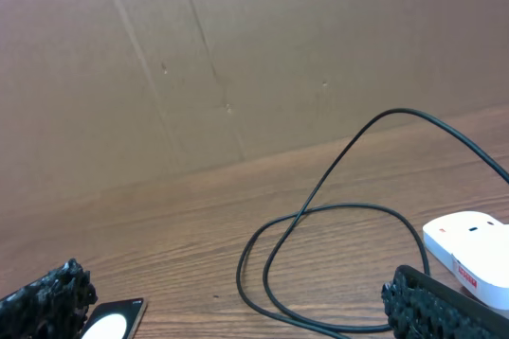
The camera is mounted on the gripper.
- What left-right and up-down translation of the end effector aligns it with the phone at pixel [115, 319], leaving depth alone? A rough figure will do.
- 149 mm left, 235 mm down.
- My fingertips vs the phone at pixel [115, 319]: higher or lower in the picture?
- Higher.
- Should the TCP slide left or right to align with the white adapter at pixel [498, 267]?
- Right.
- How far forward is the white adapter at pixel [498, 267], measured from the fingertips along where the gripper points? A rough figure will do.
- 96 mm.
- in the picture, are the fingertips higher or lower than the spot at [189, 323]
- Higher.
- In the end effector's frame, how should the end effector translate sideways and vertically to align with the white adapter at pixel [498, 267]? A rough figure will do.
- 179 mm right, 83 mm down.
